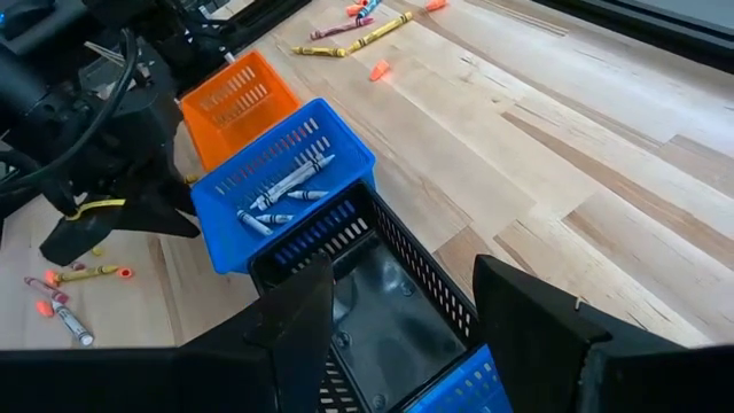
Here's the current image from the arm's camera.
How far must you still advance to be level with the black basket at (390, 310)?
Around 14.4 cm.
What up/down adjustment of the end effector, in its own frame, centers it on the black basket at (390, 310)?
Down by 11.9 cm.
